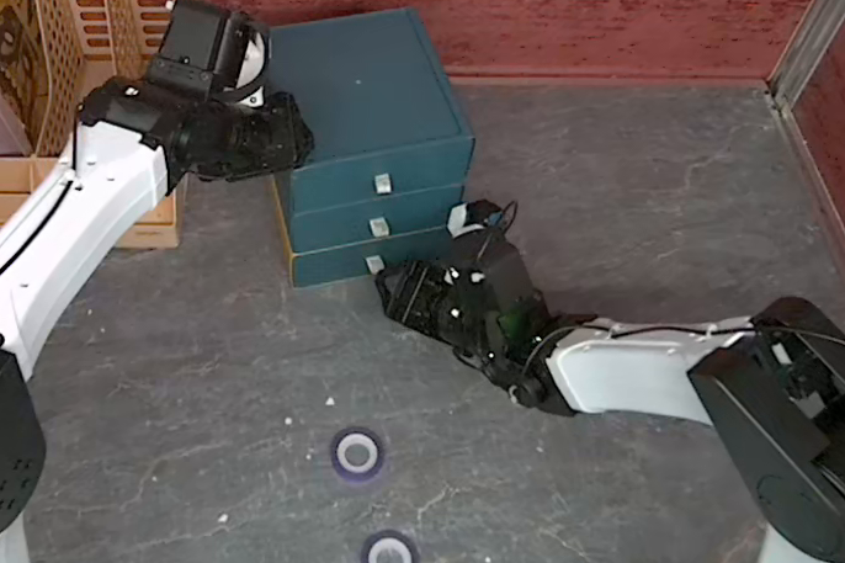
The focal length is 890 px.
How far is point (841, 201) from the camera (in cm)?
115.4
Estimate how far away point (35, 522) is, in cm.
86.3
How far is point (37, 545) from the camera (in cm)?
84.4
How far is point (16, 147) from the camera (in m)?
1.025
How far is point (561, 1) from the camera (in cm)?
117.2
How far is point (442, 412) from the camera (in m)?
0.936
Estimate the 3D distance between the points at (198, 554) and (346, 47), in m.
0.526
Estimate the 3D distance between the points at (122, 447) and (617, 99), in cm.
78.8
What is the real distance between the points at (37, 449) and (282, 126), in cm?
34.5
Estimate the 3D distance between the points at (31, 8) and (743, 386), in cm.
86.3
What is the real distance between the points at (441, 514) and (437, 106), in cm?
40.0
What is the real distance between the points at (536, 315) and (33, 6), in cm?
67.4
